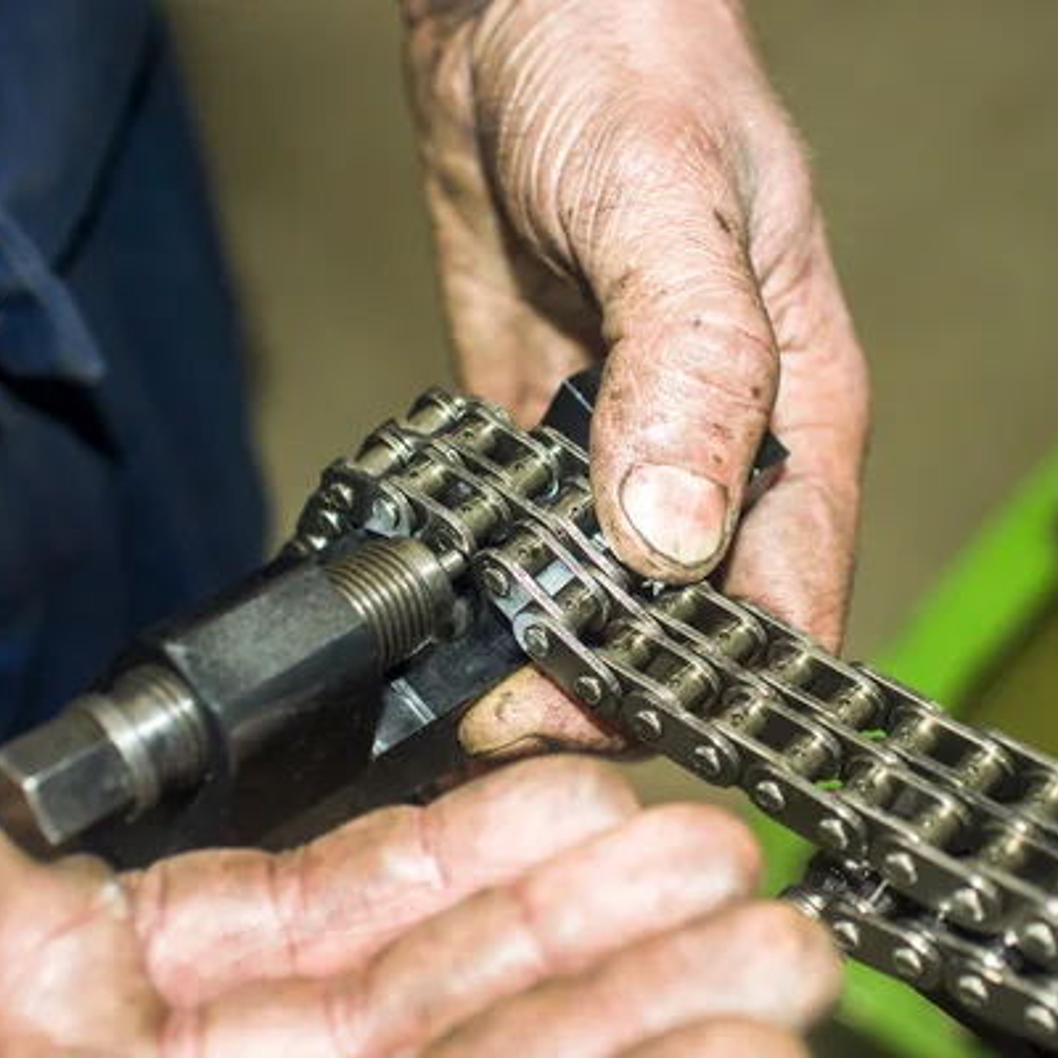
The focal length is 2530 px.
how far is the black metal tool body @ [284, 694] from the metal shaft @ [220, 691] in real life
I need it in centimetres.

1.0 centimetres

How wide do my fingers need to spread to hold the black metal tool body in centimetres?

3.6 centimetres

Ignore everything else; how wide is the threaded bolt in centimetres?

1.6 centimetres

